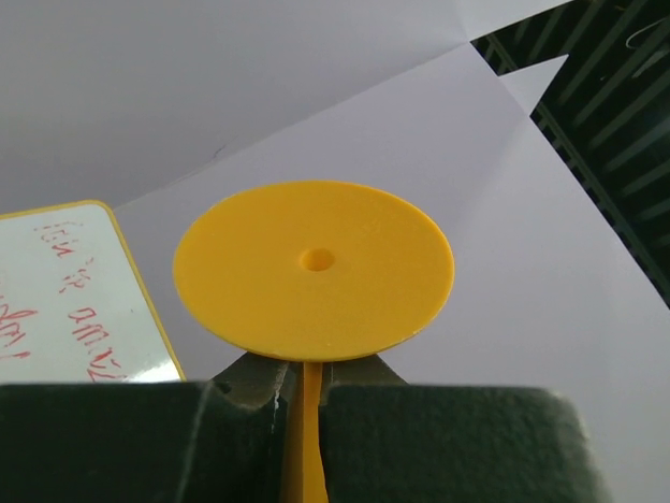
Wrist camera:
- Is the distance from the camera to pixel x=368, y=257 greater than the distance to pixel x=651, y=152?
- no
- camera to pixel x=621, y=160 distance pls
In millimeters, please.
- about 2203mm
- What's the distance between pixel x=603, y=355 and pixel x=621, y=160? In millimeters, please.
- about 2014mm
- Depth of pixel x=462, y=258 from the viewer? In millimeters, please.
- about 703mm
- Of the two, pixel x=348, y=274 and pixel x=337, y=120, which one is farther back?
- pixel x=337, y=120
